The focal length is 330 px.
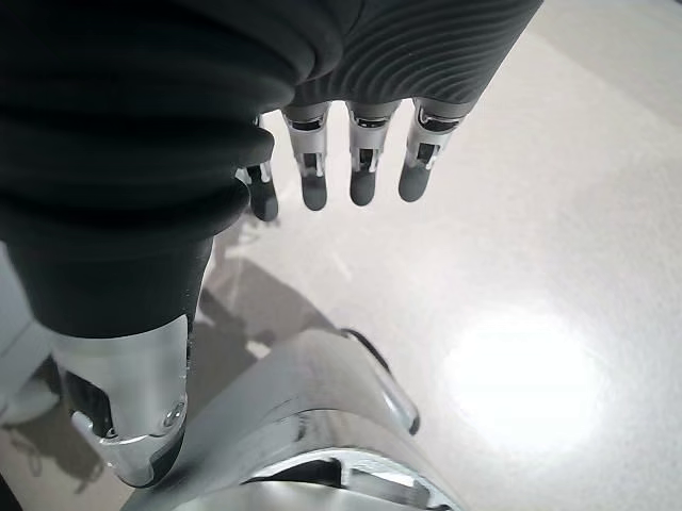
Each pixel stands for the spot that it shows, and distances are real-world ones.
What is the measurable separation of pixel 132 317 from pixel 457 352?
0.53 metres

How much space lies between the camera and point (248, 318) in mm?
588

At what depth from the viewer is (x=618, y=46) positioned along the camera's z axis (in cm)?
50.6

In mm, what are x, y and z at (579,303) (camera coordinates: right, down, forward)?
(361, 68, 494)

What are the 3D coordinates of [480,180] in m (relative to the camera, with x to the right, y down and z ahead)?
(0.229, -0.126, 0.530)

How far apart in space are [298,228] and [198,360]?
30.3cm

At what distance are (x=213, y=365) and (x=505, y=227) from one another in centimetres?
55.1

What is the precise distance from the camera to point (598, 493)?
0.47 metres

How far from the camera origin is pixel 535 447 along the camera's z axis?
19.22 inches

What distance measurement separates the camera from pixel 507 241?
0.52 metres

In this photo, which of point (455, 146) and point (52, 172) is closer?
point (52, 172)

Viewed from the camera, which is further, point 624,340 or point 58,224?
point 624,340

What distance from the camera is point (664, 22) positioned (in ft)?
1.63

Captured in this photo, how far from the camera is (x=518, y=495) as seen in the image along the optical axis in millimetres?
486

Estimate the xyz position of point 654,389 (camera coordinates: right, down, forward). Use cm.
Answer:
(45.5, 18.8, 47.0)

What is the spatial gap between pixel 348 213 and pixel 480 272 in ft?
0.77

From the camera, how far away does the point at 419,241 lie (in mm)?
541

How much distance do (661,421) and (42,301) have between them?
693mm

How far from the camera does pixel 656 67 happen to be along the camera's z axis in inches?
19.48

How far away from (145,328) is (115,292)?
0.01 m
